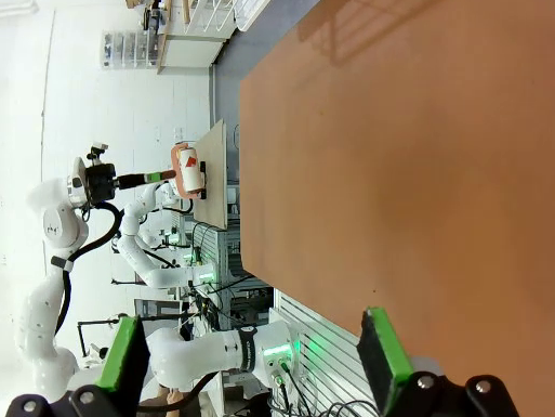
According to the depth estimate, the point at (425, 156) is 46.4 centimeters from the camera.
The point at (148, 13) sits 289.1 centimeters from the camera.
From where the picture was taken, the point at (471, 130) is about 38.7 centimeters away.
